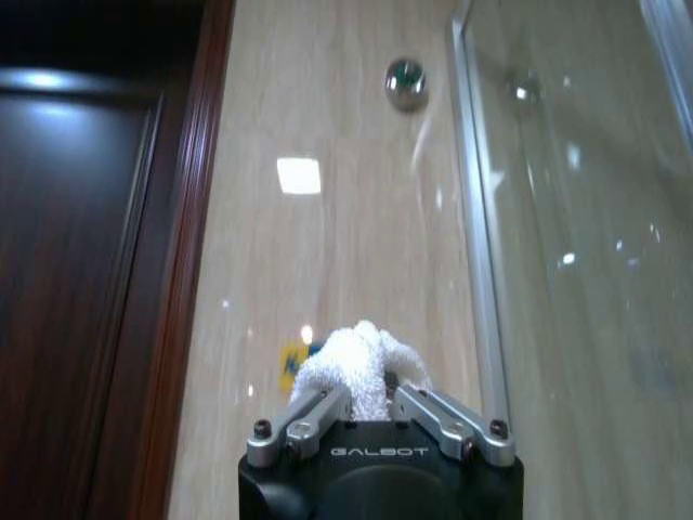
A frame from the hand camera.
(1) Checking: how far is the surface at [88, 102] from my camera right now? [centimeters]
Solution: 84.0 centimeters or so.
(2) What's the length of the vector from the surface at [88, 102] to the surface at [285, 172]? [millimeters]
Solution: I'd say 544 millimeters.
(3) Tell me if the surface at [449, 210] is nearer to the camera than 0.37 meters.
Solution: no
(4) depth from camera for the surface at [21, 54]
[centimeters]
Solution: 87.1 centimeters or so.
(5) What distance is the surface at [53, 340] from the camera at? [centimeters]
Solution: 68.8 centimeters, roughly.
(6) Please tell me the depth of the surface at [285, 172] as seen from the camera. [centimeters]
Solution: The surface at [285, 172] sits about 69.9 centimeters away.
